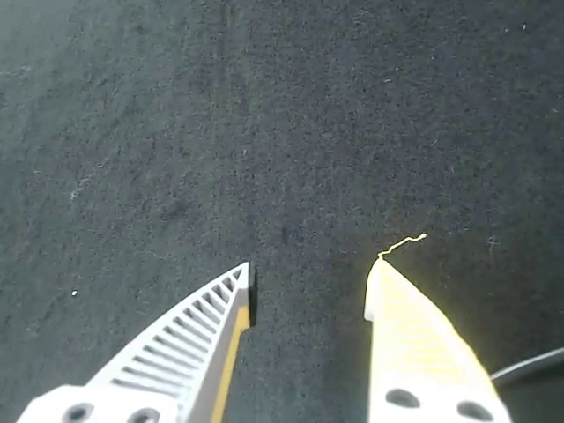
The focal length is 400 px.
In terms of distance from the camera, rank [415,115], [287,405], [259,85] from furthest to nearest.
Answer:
[259,85]
[415,115]
[287,405]

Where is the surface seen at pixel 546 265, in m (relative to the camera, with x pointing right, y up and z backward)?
(0.101, -0.022, -0.148)

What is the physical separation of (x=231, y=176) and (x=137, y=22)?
120 millimetres

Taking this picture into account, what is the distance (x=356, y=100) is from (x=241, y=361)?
12.6cm

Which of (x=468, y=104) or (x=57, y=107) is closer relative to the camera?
(x=468, y=104)

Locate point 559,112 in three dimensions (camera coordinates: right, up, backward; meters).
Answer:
(0.116, 0.038, -0.163)

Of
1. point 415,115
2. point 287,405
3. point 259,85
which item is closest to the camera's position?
point 287,405

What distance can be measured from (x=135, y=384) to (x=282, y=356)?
0.090m

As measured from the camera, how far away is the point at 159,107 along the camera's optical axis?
0.213 m

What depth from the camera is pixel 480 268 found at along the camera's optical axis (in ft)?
0.503

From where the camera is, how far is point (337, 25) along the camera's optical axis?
201mm

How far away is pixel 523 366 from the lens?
14.1 centimetres

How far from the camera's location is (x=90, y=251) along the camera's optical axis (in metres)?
0.198

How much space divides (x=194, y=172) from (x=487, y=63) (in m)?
0.142

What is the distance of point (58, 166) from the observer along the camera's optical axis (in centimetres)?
21.8

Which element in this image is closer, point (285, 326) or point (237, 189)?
point (285, 326)

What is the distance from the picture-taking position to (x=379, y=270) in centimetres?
12.3

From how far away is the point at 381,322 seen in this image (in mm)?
99

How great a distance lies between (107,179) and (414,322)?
0.552ft

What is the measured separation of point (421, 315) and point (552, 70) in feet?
0.445

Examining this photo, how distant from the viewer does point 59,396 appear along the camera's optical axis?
0.074 meters

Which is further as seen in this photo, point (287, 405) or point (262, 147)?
point (262, 147)

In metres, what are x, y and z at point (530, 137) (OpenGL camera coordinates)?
(0.104, 0.028, -0.163)
